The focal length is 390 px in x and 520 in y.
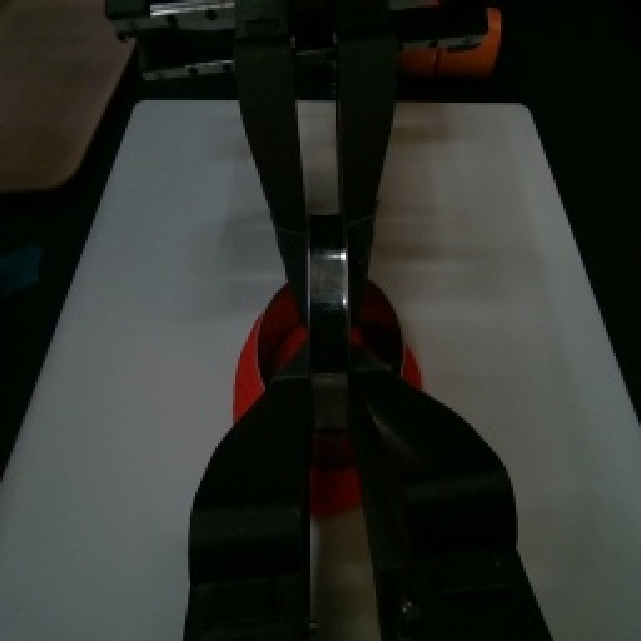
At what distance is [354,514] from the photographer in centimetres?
14.1

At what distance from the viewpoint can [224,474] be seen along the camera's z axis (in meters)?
0.08

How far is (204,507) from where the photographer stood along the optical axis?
72 mm

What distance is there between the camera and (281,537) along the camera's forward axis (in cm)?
7.0

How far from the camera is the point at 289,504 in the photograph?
0.238 ft

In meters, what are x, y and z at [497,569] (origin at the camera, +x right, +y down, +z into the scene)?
(0.032, 0.033, 0.069)

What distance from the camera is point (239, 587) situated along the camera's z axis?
0.228 feet

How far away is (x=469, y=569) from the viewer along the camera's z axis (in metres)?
0.07

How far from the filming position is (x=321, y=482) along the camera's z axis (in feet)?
0.45

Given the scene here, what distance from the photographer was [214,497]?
74 millimetres
